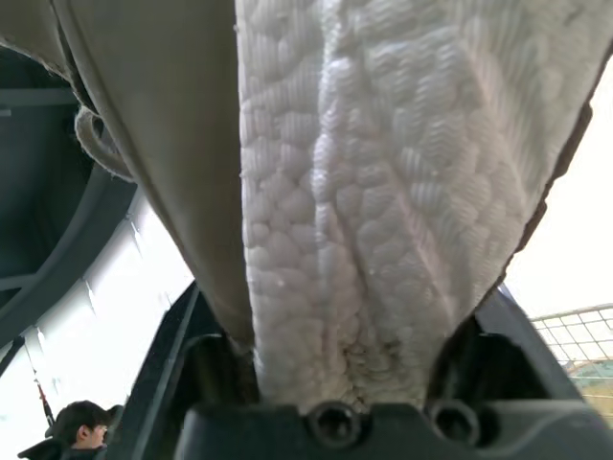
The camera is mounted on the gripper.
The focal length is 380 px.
The z-distance from the camera to pixel (415, 318) is 61 millimetres.
In this image, the depth of pixel (235, 363) is roughly 68 millimetres.
From pixel (235, 363) to pixel (495, 141) it is 60 millimetres.
Pixel (517, 139) sits 63 millimetres from the camera.
Pixel (415, 318) and pixel (420, 330) sit about 3 millimetres from each other.
